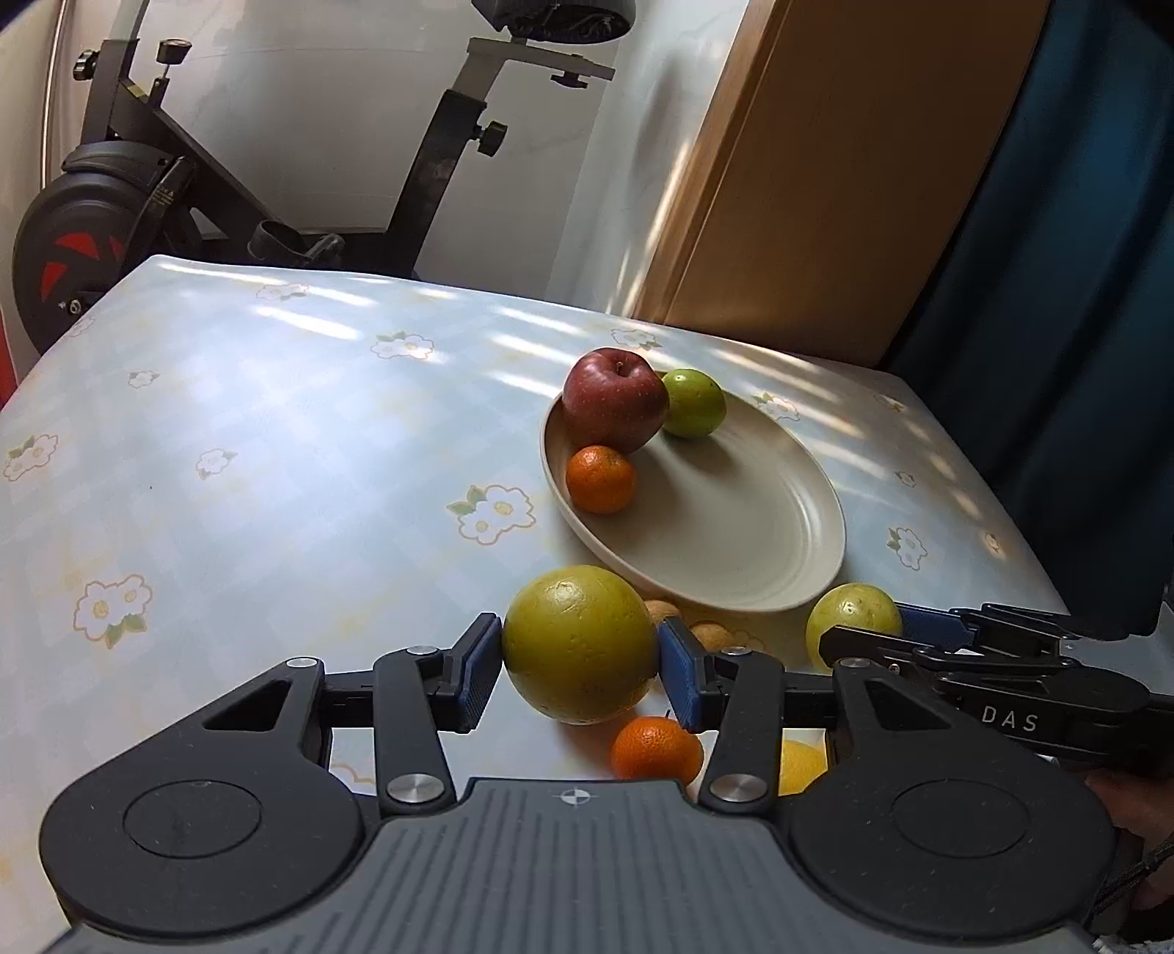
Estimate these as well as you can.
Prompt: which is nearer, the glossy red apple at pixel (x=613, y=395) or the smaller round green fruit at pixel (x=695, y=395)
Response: the glossy red apple

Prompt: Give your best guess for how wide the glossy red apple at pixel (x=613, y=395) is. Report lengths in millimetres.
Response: 59 millimetres

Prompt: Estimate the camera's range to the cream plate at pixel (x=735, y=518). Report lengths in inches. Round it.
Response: 13 inches

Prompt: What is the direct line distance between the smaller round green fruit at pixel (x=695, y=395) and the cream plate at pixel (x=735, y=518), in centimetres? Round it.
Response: 8 centimetres

